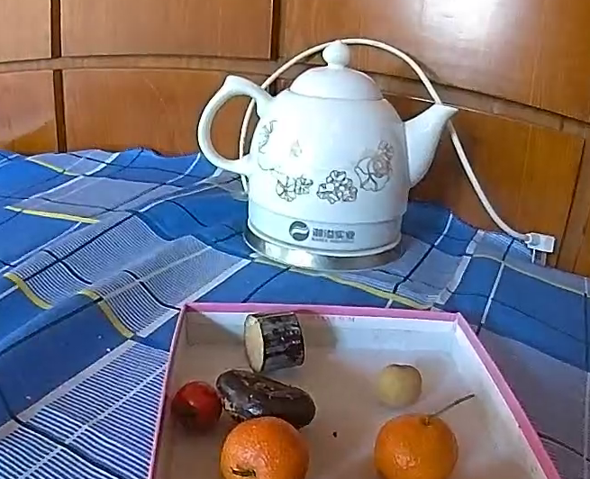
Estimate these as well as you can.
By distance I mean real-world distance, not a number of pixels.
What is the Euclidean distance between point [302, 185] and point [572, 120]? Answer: About 0.330 m.
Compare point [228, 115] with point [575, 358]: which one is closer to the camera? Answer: Point [575, 358].
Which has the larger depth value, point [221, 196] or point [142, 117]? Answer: Point [142, 117].
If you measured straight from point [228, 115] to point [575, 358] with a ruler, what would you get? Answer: About 0.527 m.
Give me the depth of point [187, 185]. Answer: About 0.677 m.
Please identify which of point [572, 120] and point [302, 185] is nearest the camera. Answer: Point [302, 185].
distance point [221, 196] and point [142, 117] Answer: About 0.260 m.
